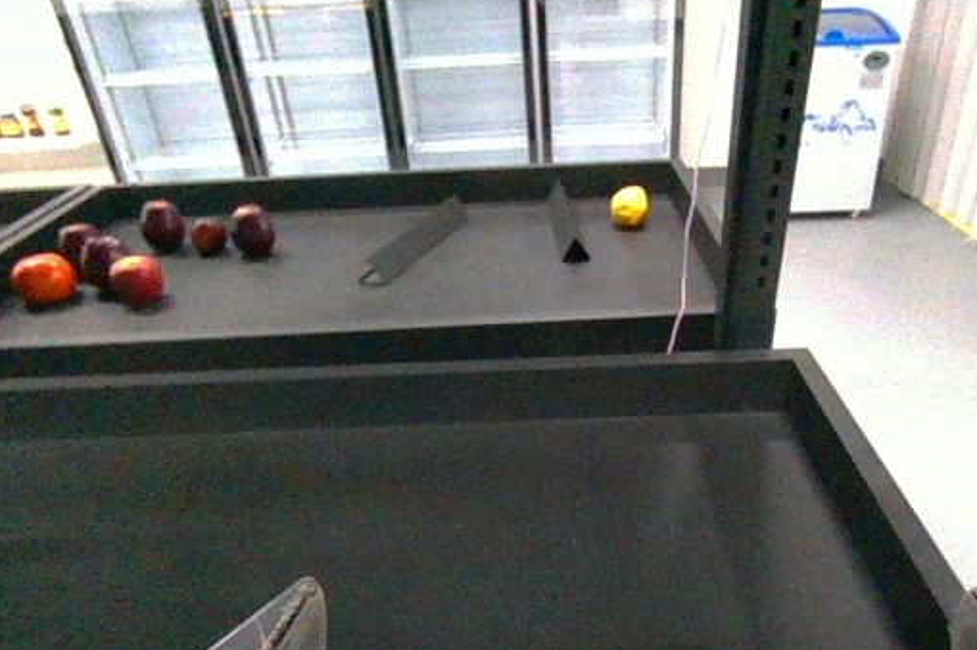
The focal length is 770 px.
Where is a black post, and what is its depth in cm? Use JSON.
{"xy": [778, 0], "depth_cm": 68.4}
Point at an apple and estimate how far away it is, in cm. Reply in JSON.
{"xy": [164, 231], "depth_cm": 138.3}
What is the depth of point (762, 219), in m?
0.801
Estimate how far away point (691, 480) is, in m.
0.797
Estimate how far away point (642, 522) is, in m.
0.742
